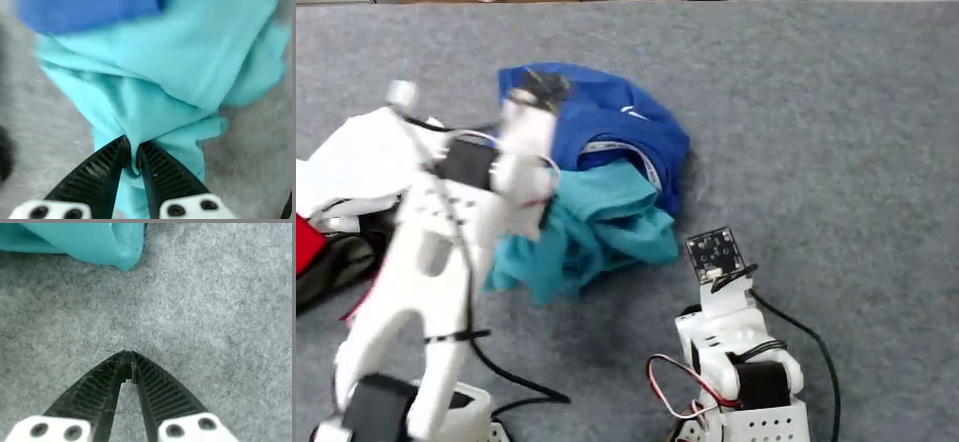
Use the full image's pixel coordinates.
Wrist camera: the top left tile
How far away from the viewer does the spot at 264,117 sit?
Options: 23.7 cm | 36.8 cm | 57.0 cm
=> 23.7 cm
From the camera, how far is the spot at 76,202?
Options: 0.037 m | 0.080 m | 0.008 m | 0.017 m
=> 0.080 m
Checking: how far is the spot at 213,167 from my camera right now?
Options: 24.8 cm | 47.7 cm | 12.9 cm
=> 24.8 cm
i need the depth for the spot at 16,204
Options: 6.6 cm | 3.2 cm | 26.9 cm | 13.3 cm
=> 26.9 cm
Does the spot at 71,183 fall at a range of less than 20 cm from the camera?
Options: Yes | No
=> Yes
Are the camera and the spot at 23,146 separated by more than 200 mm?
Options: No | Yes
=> Yes
